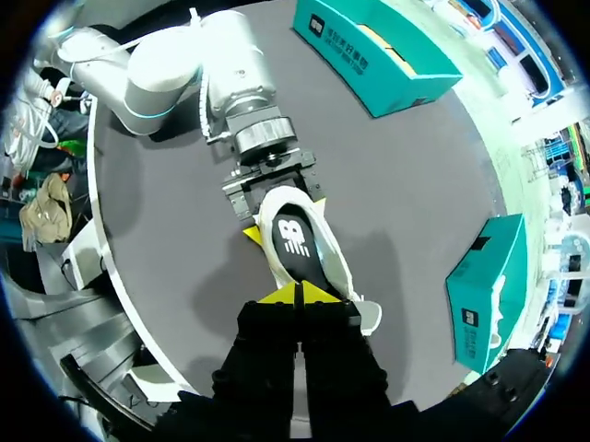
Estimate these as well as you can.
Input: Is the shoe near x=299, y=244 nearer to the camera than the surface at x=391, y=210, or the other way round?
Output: shoe near x=299, y=244
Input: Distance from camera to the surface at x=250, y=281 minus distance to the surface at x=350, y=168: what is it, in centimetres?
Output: -4.4
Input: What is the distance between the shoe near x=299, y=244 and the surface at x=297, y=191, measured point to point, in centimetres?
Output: 9.3
